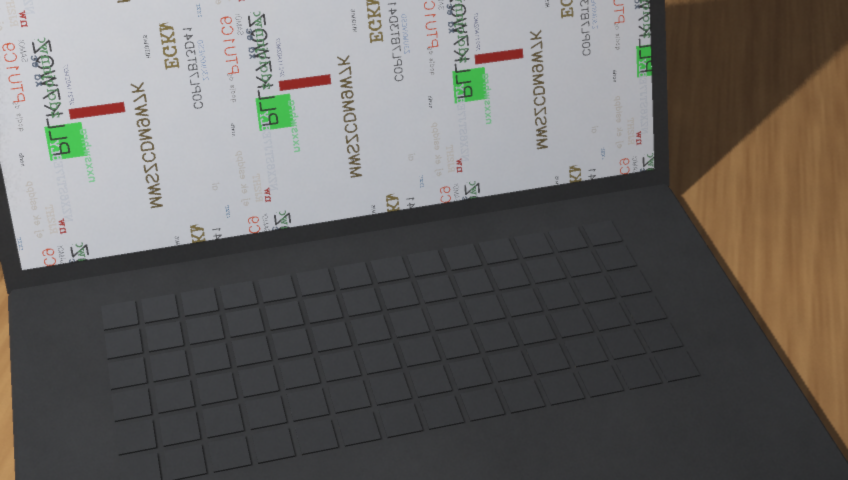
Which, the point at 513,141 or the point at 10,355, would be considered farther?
the point at 513,141

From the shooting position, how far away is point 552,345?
0.59m

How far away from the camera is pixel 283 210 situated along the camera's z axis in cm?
63.0

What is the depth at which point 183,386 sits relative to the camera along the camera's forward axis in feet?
1.85

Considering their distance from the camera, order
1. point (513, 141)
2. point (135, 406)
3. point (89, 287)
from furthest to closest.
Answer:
point (513, 141) → point (89, 287) → point (135, 406)

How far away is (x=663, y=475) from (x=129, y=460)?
0.750ft

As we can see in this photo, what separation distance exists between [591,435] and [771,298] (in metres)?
0.14

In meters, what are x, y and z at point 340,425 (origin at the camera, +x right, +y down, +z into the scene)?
(-0.037, 0.082, 0.549)

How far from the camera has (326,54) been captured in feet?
2.01

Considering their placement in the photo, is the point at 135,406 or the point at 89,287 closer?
the point at 135,406

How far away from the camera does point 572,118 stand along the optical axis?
655mm

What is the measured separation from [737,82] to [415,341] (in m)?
0.31

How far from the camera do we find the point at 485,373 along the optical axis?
574 mm

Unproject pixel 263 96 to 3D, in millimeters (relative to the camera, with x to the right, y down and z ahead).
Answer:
(-79, -70, 611)

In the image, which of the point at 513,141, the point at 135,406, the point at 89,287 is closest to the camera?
the point at 135,406

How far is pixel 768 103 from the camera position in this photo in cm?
75.9

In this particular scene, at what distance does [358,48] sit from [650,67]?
0.16m

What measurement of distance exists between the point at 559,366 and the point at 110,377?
206mm

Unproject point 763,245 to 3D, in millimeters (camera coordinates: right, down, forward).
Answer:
(181, 3, 663)

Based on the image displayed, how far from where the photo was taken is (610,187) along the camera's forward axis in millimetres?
673

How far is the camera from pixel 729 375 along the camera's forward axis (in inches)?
22.76

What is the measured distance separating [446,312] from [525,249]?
6.2 cm

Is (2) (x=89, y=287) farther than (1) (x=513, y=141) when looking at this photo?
No
